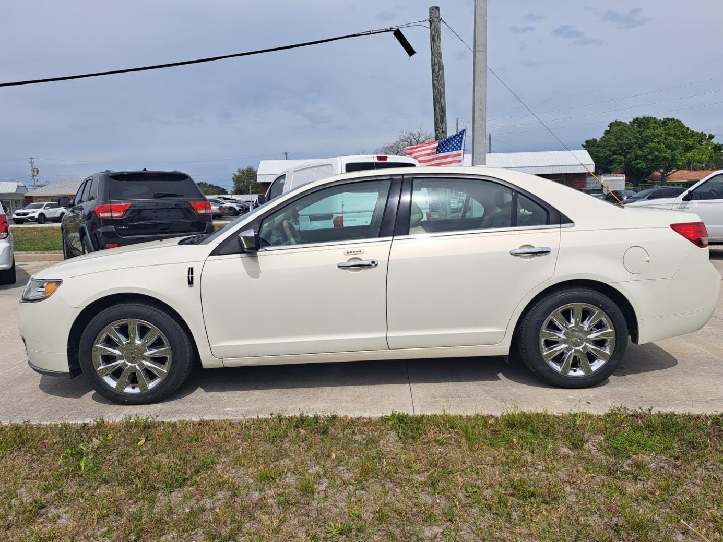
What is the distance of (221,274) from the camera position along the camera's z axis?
3.82 meters

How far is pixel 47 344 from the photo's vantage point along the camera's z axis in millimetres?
3891

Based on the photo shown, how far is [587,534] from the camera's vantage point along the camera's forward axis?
237 centimetres

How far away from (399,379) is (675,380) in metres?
2.12

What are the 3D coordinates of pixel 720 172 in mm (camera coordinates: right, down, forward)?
(6996, -1924, 10443)

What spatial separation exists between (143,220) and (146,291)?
5072mm

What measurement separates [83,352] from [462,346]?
2.74m

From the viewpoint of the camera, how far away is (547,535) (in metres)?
2.36

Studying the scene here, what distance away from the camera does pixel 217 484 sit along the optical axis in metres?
2.85

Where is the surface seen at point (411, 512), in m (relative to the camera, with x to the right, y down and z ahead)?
(0.24, 1.15, 2.57)

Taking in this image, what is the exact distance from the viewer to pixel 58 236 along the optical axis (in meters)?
24.3

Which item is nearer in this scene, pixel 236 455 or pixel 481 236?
pixel 236 455

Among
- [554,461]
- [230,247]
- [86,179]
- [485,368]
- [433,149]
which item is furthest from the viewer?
[433,149]

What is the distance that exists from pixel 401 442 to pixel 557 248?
5.84ft

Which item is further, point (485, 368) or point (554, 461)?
point (485, 368)

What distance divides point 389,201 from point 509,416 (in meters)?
1.72

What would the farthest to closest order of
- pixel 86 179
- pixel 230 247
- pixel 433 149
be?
pixel 433 149, pixel 86 179, pixel 230 247

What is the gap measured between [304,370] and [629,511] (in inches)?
111

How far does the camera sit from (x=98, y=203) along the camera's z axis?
27.3ft

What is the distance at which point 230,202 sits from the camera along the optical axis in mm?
44026

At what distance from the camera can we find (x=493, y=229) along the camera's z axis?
393 cm

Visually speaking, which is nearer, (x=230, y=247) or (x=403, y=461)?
(x=403, y=461)

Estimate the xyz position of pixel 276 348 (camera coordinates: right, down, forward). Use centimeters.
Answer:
(-62, 56, 391)
